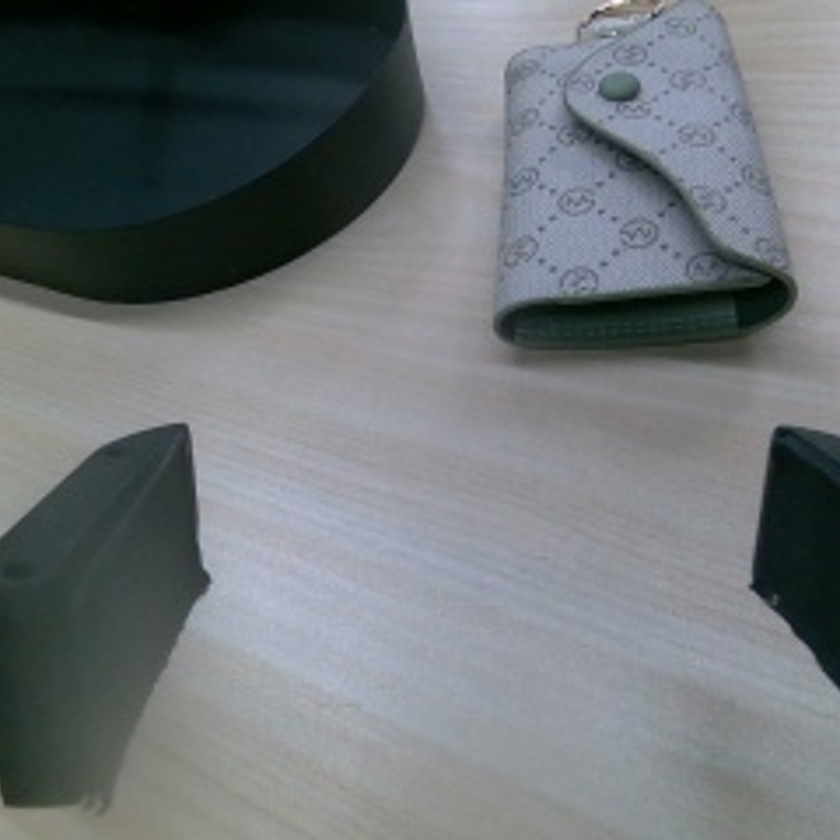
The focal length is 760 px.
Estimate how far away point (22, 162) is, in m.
0.28
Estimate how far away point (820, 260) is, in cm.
18.3
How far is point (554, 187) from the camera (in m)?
0.18
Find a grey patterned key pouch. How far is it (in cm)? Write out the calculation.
Location: (642, 257)
Opposite edges: (509, 173), (764, 173)
Size in pixels = 764 − 509 = 255 px
Real size ≈ 6.0 cm
Distance from the camera = focal length × real size ÷ size in pixels = 760 × 6.0 ÷ 255 = 17.9 cm
